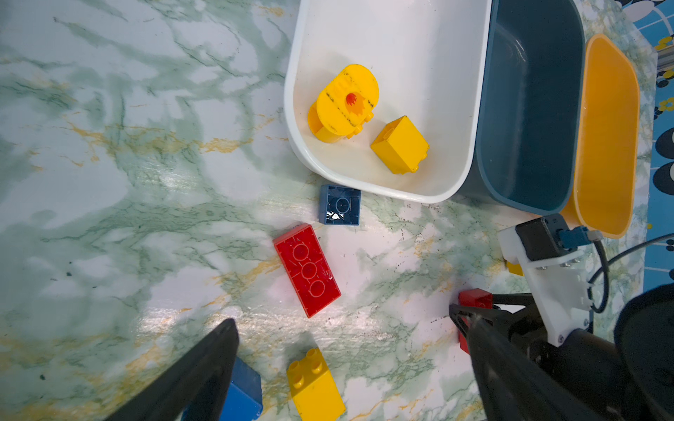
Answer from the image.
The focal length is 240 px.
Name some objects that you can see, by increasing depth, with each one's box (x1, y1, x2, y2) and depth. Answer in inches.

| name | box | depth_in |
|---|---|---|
| blue toy brick | [219, 357, 263, 421] | 6.4 |
| yellow toy brick | [287, 348, 346, 421] | 7.2 |
| yellow toy brick | [308, 64, 379, 143] | 7.5 |
| blue toy brick | [318, 185, 361, 225] | 8.4 |
| yellow toy brick | [371, 116, 429, 174] | 8.5 |
| white plastic bin | [284, 0, 491, 203] | 10.4 |
| dark blue plastic bin | [460, 0, 585, 215] | 12.6 |
| orange plastic bin | [562, 34, 640, 238] | 14.4 |

